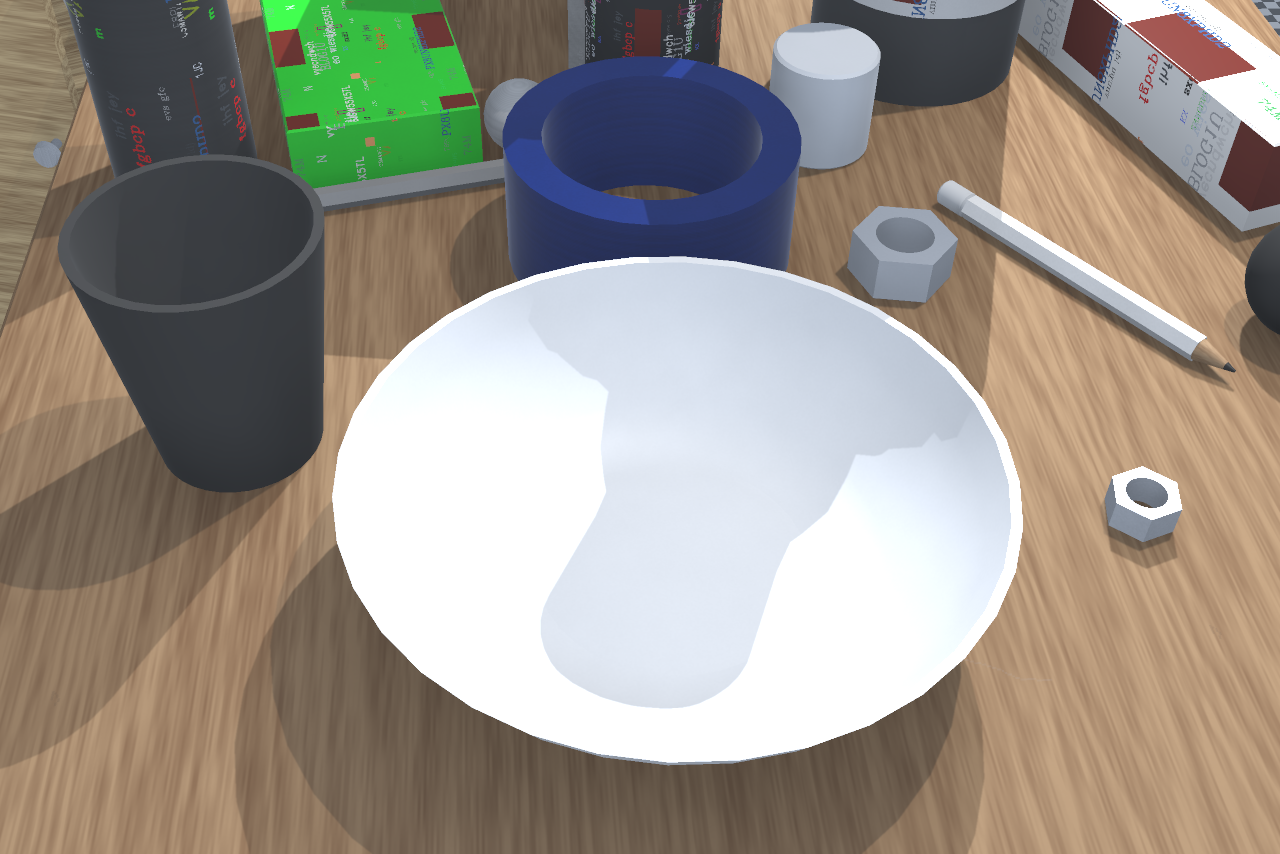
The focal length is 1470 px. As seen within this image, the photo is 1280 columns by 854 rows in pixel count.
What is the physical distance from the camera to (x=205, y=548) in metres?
0.431

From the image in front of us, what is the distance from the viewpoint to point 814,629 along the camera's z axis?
40.8 cm

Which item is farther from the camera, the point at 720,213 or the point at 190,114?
the point at 190,114

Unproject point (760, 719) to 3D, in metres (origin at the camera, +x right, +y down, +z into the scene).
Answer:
(0.031, 0.075, 0.377)

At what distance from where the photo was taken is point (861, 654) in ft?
1.288

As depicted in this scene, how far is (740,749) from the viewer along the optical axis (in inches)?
13.17

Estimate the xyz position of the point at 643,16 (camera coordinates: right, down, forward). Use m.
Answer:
(0.001, -0.151, 0.541)

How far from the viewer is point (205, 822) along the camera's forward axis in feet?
1.205

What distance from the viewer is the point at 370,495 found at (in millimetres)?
401

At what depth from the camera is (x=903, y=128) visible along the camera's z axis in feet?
1.956

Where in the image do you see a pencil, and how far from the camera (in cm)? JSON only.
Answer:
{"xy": [1082, 276], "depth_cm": 51.8}

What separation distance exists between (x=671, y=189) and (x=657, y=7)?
68mm

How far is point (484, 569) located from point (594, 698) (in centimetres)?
5.4

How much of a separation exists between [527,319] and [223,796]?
0.167m

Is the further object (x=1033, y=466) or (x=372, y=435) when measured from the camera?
(x=1033, y=466)

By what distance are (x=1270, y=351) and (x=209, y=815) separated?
1.220 feet

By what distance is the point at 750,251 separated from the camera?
490mm

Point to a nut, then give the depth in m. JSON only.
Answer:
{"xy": [1147, 493], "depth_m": 0.448}

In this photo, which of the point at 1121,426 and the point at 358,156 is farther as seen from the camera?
the point at 358,156
